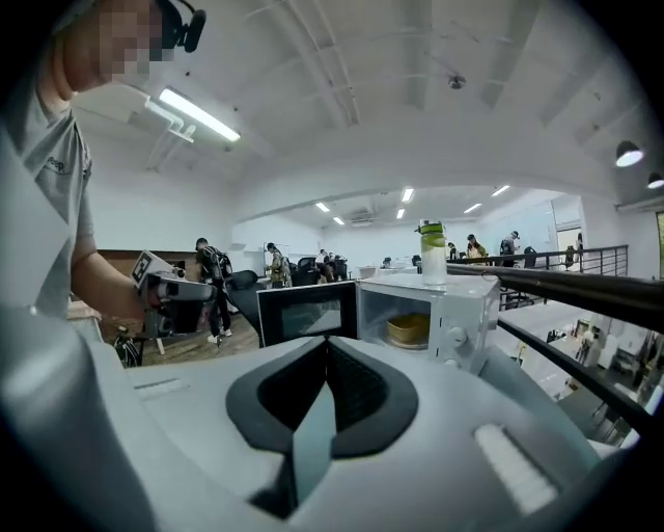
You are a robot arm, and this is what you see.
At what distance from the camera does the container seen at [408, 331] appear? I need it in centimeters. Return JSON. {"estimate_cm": 50}
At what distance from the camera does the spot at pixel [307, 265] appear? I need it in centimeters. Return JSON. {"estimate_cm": 225}
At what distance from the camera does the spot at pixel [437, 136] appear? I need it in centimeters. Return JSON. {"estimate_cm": 192}
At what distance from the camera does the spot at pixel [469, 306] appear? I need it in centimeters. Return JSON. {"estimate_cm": 25}
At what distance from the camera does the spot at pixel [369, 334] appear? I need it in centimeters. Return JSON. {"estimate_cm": 60}
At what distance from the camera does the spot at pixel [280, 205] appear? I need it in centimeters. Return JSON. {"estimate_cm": 295}
